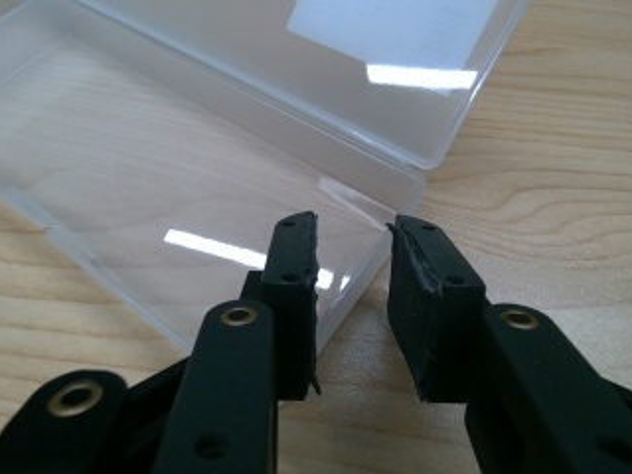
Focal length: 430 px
Of point (334,415) and point (174,202), the camera is closer to point (334,415).
The distance from point (44,113) to point (230,115) is 7.4 centimeters.
Taking depth into account, point (334,415) and point (4,289) are 10.3 centimeters apart.
Point (123,158) sits 14.8 centimeters from the camera.
Relative to the camera, point (44,113) sits at a depth of 16.2 centimeters.
From the lens, point (4,289) is about 12.7 centimeters away.
The 3D distance between point (174,202) and point (123,158) comes to 2.8 centimeters.
Seen from the camera, point (230,115) lies at a depth of 15.0 centimeters.
